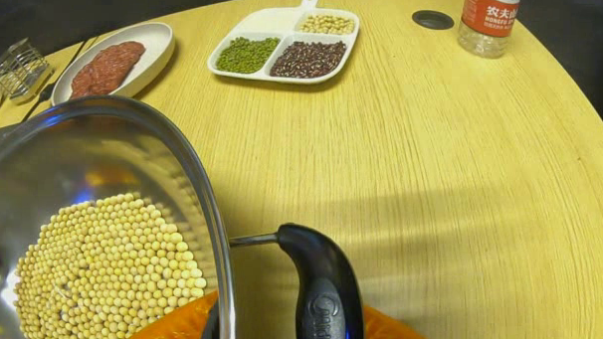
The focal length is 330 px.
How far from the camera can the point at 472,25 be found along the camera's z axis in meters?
0.281

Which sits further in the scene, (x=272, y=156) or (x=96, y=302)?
(x=272, y=156)

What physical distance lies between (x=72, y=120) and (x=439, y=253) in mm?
268

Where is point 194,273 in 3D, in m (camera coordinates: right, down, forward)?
(-0.063, 0.071, 0.173)

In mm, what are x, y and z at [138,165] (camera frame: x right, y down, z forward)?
(-104, -3, 186)

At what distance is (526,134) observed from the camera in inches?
9.30

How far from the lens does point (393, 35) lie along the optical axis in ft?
1.148

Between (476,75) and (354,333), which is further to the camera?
(476,75)

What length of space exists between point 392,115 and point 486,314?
0.198 meters

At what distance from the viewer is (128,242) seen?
190mm

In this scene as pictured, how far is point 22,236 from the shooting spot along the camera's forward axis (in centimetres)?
18.9

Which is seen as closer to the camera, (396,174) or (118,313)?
(118,313)

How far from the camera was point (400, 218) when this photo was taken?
0.706 feet

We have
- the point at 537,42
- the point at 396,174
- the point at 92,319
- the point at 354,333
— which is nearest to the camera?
the point at 354,333

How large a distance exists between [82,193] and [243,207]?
0.432 ft

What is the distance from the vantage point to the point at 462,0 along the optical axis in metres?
0.394

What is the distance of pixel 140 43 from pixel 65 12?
0.955ft

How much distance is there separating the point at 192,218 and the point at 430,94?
24.3 cm

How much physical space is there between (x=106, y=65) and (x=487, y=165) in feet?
1.587

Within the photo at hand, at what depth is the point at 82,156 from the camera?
0.191 m

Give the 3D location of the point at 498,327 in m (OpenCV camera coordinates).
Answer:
(0.129, 0.115, 0.153)

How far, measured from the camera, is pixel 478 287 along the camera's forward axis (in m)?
0.174

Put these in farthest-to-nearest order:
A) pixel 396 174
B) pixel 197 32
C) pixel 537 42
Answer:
pixel 197 32 > pixel 537 42 > pixel 396 174
